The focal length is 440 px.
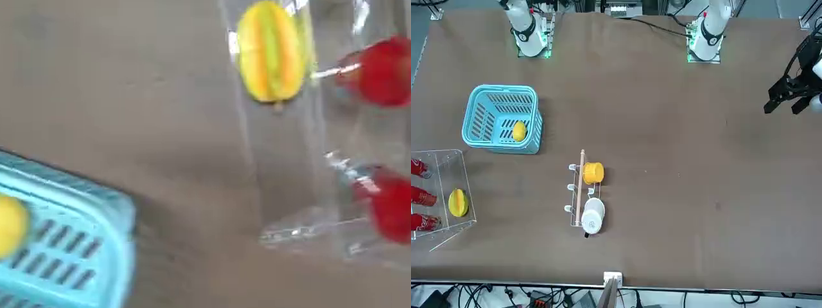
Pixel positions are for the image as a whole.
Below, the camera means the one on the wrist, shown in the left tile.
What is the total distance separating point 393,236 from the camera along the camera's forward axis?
1.031 ft

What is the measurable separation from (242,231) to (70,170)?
0.742 feet

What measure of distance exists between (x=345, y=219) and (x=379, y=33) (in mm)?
219

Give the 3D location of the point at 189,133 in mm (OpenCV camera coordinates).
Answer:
(-19, -24, 526)

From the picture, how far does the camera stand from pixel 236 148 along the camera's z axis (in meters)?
0.524

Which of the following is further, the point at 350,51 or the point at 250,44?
the point at 350,51

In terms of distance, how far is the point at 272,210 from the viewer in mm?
529

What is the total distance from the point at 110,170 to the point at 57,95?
109 mm

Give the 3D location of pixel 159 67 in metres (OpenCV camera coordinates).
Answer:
(-0.054, -0.100, 0.520)

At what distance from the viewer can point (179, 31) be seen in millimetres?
513

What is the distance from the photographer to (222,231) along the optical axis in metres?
0.537

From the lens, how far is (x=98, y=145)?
536 millimetres

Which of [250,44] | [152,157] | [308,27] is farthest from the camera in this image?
[152,157]

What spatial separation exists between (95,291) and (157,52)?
313 millimetres

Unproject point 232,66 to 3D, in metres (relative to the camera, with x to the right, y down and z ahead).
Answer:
(0.031, -0.100, 0.513)

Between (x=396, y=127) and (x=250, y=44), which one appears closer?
(x=250, y=44)

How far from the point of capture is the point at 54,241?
0.554 m

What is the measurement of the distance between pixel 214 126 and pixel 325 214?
0.561 ft

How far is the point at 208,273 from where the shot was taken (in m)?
0.546

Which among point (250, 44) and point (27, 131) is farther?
point (27, 131)

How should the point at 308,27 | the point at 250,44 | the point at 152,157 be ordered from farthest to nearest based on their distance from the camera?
the point at 152,157 → the point at 308,27 → the point at 250,44

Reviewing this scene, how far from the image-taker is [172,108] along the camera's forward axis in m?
0.524

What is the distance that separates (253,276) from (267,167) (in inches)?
5.60
